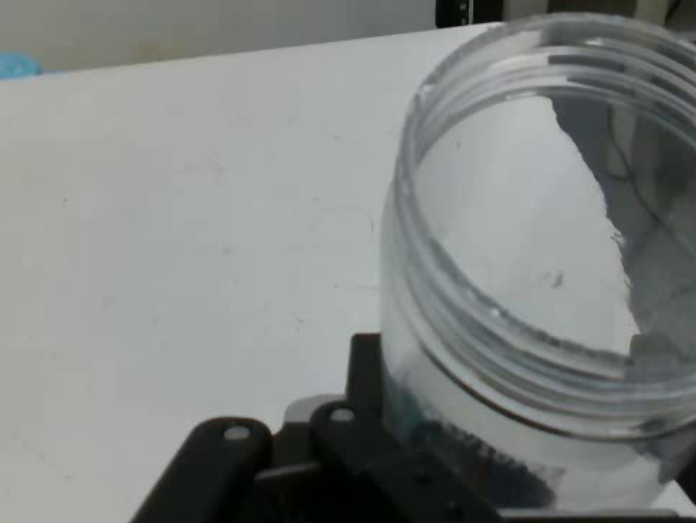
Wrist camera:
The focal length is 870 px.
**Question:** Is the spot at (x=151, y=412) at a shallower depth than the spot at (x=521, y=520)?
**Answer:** no

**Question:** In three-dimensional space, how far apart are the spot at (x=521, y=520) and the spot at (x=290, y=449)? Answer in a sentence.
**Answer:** The distance is about 4.3 cm.

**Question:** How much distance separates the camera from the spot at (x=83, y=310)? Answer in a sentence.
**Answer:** It's about 59.3 cm away.

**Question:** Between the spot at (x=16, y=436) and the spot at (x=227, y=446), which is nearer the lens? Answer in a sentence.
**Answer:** That would be the spot at (x=227, y=446).

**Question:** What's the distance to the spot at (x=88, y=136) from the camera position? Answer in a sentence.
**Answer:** The depth is 70.6 cm.

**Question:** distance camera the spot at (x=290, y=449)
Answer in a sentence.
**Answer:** The depth is 14.6 cm.

